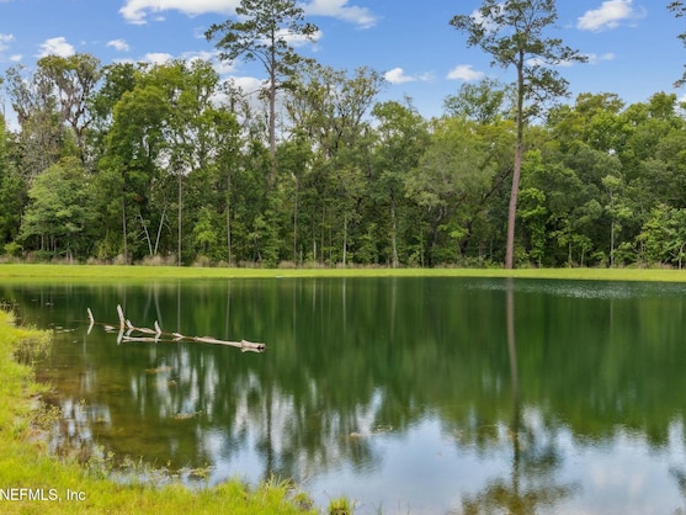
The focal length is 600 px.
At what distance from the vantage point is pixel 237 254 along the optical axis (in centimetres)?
4698

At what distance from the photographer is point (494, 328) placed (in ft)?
55.4

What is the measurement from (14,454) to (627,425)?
7598mm

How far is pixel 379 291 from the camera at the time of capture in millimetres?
28628

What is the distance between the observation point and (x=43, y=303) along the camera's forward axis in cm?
2203

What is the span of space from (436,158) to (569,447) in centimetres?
4013

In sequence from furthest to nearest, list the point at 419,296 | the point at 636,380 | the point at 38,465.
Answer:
the point at 419,296
the point at 636,380
the point at 38,465

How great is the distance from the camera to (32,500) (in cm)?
495

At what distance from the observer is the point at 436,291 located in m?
28.3

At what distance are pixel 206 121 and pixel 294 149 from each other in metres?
7.05

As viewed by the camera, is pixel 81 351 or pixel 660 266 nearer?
pixel 81 351

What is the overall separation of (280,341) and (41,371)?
543 cm

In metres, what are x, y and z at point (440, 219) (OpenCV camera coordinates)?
(8.24, -3.18, 51.04)

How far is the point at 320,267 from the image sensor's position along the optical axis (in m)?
45.8

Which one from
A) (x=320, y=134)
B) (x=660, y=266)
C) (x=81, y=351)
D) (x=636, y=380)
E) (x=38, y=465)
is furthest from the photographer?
(x=320, y=134)

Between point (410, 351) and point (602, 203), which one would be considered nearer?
point (410, 351)

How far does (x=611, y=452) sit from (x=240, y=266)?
1563 inches

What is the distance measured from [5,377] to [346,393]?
5534 mm

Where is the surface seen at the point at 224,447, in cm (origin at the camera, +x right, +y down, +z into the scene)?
(-144, 232, 736)

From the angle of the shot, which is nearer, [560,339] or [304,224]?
[560,339]

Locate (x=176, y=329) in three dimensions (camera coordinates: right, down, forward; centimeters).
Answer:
(-463, 201, 1681)

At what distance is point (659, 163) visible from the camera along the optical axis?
47.6 meters

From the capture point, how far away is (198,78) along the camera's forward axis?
48.5 metres
